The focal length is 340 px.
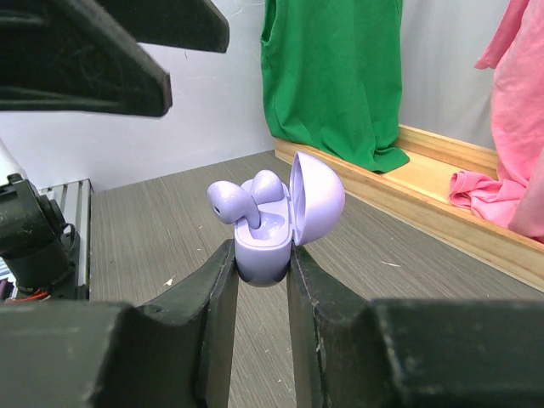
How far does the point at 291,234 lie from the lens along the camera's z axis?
11.6cm

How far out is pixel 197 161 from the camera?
0.770m

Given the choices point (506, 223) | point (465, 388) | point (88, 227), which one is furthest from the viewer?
point (88, 227)

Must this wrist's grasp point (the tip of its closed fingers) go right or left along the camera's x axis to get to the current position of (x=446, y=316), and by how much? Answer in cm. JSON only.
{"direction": "right", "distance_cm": 2.0}

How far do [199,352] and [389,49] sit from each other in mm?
707

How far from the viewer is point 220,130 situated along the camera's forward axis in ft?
2.480

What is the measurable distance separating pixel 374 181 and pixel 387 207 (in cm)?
4.6

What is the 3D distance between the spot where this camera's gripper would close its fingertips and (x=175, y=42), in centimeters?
10.3

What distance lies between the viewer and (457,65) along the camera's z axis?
25.74 inches

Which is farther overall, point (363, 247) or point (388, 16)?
point (388, 16)

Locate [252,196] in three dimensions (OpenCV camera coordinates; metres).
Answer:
(-0.006, -0.004, 0.130)

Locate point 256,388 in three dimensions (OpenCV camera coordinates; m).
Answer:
(-0.011, 0.170, 0.312)

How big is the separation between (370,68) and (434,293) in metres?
0.452

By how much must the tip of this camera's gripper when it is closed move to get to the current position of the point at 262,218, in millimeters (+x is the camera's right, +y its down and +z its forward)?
(0, -14, -28)

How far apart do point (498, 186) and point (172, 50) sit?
622mm

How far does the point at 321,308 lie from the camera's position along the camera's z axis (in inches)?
2.89

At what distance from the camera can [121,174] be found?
0.723 metres

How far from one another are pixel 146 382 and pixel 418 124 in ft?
2.785

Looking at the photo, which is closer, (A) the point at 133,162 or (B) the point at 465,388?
(B) the point at 465,388

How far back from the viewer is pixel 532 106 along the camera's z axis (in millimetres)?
478

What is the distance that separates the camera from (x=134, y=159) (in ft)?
2.353

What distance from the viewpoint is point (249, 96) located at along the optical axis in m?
0.744

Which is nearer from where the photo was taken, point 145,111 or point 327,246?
point 145,111

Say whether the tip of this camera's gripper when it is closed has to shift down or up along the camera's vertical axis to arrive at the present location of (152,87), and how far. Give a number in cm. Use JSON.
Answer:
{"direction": "up", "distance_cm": 5.3}

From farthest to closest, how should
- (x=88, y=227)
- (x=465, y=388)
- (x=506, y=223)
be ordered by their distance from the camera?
(x=88, y=227), (x=506, y=223), (x=465, y=388)

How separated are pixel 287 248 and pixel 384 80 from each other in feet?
2.137

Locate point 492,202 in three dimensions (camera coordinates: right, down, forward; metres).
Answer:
(0.339, -0.008, 0.498)
